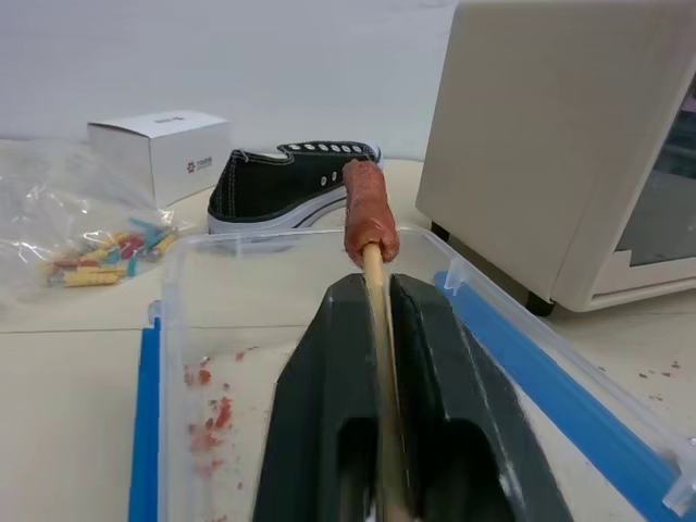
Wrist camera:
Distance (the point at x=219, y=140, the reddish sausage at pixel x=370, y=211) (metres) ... 0.395
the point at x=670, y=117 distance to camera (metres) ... 0.202
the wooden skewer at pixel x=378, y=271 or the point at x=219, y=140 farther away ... point at x=219, y=140
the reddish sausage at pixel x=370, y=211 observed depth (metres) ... 0.123
